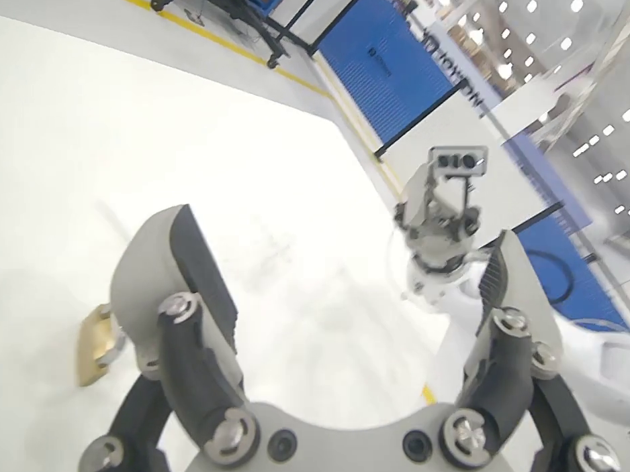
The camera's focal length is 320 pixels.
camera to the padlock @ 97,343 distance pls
That's 19.2 cm.

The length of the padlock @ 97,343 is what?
I'd guess 4.6 cm.

